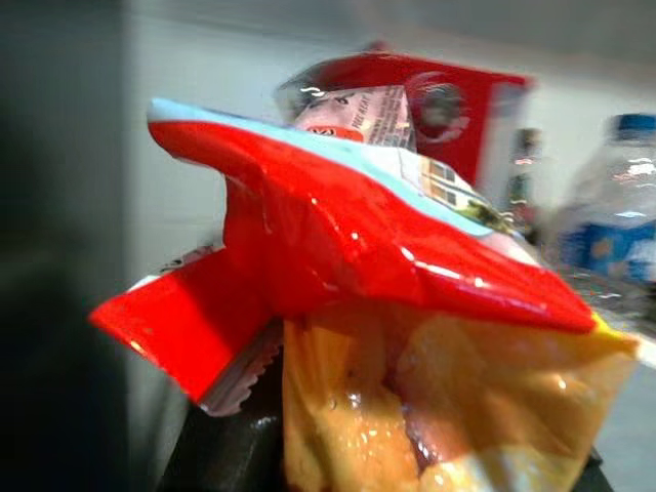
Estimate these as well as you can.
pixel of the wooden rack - No wooden rack in view
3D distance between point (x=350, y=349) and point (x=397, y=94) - 3.3in
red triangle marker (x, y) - No red triangle marker in this image
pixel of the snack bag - (x=369, y=267)
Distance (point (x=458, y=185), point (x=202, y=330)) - 2.0in
